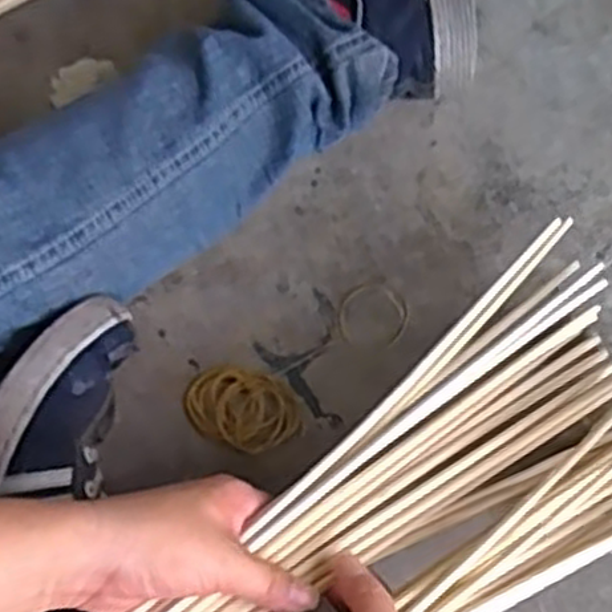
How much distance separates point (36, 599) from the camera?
436 millimetres

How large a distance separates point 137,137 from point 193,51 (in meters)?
0.073

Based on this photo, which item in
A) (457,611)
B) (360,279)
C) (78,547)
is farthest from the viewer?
(360,279)

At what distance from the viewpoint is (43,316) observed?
1.795 feet

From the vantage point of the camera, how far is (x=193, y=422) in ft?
2.024

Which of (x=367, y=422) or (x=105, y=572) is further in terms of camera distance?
(x=367, y=422)

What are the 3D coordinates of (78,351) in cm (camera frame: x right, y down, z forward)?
(-12.9, 2.7, 53.7)

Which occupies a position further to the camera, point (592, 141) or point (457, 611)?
point (592, 141)

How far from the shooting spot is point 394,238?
0.654 metres

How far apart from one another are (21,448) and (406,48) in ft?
1.164

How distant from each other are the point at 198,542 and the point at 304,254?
256 millimetres

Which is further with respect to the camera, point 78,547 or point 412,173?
point 412,173

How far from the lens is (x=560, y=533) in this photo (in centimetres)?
51.9

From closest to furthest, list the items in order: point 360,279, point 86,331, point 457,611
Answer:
point 457,611, point 86,331, point 360,279

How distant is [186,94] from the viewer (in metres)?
0.592

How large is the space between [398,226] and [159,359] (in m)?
0.191

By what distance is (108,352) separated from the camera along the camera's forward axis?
0.549 meters

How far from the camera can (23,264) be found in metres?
0.531

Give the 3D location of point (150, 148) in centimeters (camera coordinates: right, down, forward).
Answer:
(-9.3, -9.4, 57.6)

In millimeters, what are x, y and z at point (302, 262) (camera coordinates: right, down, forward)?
(-2, -30, 653)

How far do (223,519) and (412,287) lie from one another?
236 mm

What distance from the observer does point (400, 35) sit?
628mm

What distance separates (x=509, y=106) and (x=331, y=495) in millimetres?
332
